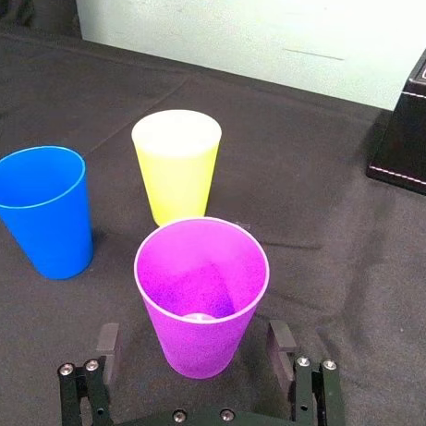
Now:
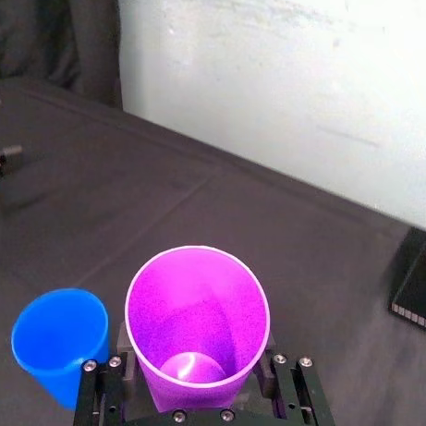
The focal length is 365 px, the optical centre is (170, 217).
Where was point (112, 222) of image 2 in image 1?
[82, 127]
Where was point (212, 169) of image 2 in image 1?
[181, 79]
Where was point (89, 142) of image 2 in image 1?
[50, 67]
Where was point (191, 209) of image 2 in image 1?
hidden
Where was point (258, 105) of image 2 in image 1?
[222, 34]
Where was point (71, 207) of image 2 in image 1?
[38, 119]
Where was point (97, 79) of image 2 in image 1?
[53, 18]
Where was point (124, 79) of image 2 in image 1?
[82, 25]
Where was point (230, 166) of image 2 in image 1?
[199, 76]
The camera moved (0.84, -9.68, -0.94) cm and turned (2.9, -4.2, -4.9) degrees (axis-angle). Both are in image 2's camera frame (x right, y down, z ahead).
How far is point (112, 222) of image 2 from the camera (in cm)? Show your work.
Same point in image 1: (82, 127)
Lens distortion: small
Without the rotation = (82, 127) rotated by (-2.9, 4.2, 4.9) degrees = (118, 142)
Shift in y = 142 − 222 = -80 px
Pixels from centre = 142 − 217 = -75 px
Depth = (focal length × move down − pixels from centre × move ahead) / shift = (365 × (-9.68) − (-75) × (-0.94)) / (-80) = (-3533.2 − 70.5) / (-80) = -3603.7 / (-80) = 45.0 cm
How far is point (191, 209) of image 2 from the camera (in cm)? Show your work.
Same point in image 1: hidden, so can't triangulate
Estimated depth ≈ 46.5 cm
